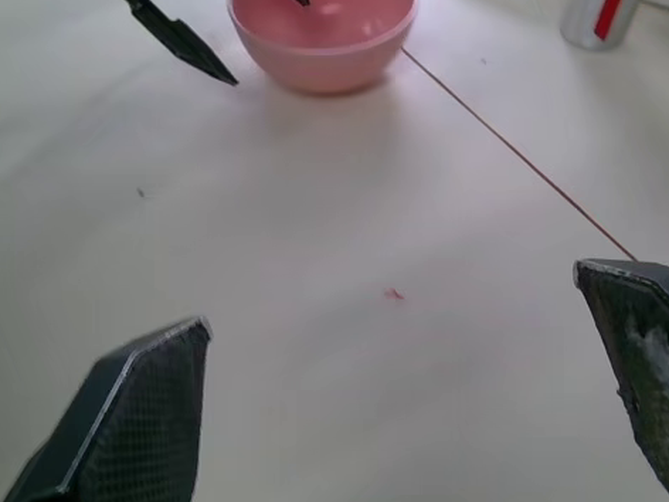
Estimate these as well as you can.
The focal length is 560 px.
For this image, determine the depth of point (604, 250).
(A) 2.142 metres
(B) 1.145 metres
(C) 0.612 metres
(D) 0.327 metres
D
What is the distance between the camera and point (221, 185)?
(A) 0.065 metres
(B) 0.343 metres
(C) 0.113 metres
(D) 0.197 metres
B
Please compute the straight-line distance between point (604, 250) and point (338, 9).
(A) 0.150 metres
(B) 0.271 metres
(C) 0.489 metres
B
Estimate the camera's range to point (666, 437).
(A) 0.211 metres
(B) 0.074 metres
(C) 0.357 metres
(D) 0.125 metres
B
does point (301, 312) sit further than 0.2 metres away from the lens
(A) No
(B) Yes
B
